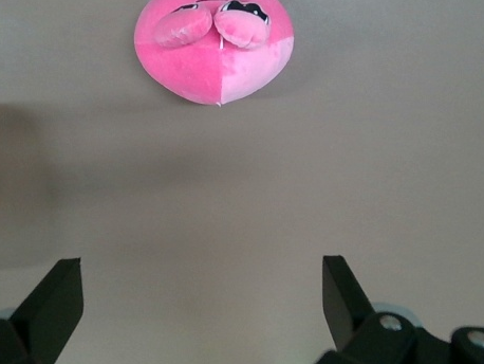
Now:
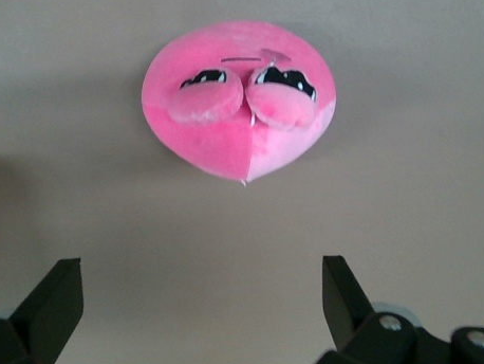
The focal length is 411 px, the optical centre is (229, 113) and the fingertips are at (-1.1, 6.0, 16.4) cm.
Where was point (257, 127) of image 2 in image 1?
[225, 50]
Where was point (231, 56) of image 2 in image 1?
out of view
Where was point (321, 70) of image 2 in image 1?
[278, 11]
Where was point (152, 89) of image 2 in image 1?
[142, 29]
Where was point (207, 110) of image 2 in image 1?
[182, 28]
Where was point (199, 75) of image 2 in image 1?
[177, 9]
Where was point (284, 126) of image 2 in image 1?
[244, 41]
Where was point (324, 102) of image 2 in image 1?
[282, 35]
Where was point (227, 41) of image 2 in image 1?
out of view
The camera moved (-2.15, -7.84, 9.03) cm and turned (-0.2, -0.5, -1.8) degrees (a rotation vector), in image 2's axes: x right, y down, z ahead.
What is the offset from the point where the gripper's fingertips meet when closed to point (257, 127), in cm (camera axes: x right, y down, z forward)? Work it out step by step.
Same point in image 1: (225, 50)
Lens distortion: small
Corrected for the turn = (225, 50) rotated by (0.2, 0.5, 1.8) degrees = (231, 48)
Parallax in y = 48 - 127 = -79 px
Pixels from centre = 48 - 113 = -65 px
Depth = (focal length · move down - pixels from centre · move ahead) / parallax = (411 · (-7.84) - (-65) · 9.03) / (-79) = (-3222.24 - (-586.95)) / (-79) = -2635.29 / (-79) = 33.4 cm
Right of the camera = (x - centre x) · depth / focal length = (257 - 229) · 33.4 / 411 = 2.3 cm
Down from the camera = (y - centre y) · depth / focal length = (127 - 113) · 33.4 / 411 = 1.1 cm
Offset = (right, down, depth) - fingertips = (2.3, 1.1, 33.4) - (-1.1, 6.0, 16.4) = (3.4, -4.9, 17.0) cm
Between the fingers? no
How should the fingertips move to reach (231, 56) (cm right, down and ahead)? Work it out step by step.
Same point in image 1: out of view, so can't triangulate
Depth ≈ 35.3 cm
Right of the camera = (x - centre x) · depth / focal length = (231 - 229) · 35.3 / 411 = 0.2 cm
Down from the camera = (y - centre y) · depth / focal length = (56 - 113) · 35.3 / 411 = -4.9 cm
Offset = (right, down, depth) - fingertips = (0.2, -4.9, 35.3) - (-1.1, 6.0, 16.4) = (1.3, -10.9, 18.9) cm
Between the fingers? no
